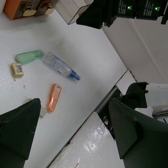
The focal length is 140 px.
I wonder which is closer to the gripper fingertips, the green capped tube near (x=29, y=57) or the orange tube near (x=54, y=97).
orange tube
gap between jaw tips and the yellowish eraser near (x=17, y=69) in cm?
23.7
